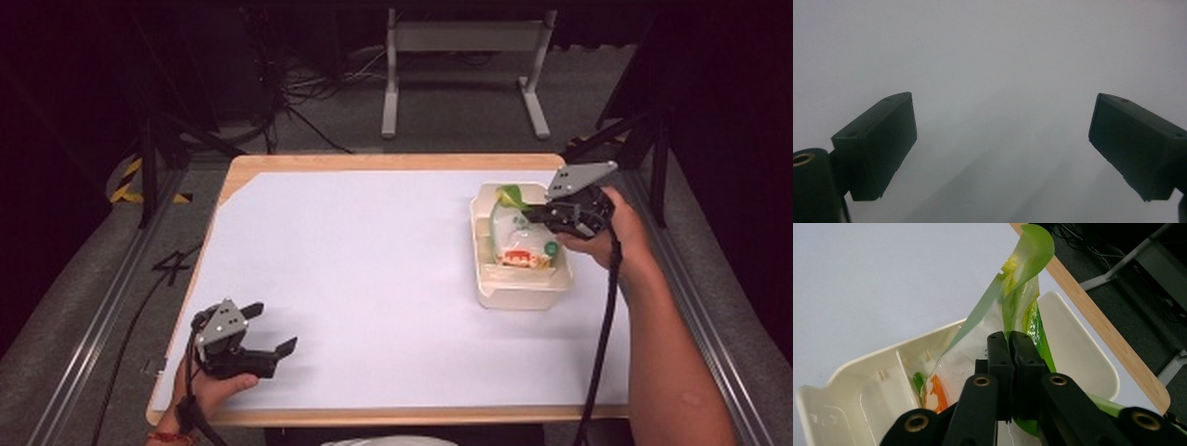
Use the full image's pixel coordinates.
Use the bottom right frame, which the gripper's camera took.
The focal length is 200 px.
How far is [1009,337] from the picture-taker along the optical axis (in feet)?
0.375

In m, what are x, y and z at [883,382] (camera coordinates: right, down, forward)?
(-0.110, 0.049, 0.210)

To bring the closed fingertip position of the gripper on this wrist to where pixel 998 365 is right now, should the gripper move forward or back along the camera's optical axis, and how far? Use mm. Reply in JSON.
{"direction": "back", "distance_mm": 34}

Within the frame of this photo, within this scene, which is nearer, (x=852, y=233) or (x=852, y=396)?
(x=852, y=396)

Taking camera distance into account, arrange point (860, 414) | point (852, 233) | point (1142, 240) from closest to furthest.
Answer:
point (860, 414)
point (852, 233)
point (1142, 240)

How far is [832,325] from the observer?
8.78 inches

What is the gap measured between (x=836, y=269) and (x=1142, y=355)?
1517 mm

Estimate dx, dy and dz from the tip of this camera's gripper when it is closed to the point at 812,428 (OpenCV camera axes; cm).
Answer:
(-10.9, 4.5, 0.1)

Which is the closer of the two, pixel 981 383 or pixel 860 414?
pixel 981 383

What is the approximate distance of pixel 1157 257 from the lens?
1.167m

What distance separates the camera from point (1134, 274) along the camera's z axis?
1.570 m

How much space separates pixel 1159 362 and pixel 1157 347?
108 millimetres

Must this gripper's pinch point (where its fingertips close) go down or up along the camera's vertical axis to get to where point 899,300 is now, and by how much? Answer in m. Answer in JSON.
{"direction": "up", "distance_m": 0.053}

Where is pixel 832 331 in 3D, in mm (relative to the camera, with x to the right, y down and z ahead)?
(-173, -3, 220)

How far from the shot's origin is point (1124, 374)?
0.317 metres

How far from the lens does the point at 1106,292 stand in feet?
4.552

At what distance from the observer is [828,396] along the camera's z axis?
0.151 m

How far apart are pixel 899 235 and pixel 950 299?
132 mm

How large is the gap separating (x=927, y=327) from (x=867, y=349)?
7.1 centimetres

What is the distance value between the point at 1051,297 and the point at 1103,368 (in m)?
0.091

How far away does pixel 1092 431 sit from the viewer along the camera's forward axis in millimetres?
49

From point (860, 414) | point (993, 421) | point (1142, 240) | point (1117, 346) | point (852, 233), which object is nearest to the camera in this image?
point (993, 421)

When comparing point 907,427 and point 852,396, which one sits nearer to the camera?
point 907,427

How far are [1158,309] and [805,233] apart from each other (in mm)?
1935

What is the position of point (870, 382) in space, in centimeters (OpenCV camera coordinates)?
(-12.0, 4.8, 20.3)

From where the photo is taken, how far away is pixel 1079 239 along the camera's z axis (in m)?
1.539

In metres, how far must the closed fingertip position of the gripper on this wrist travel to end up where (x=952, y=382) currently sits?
0.055
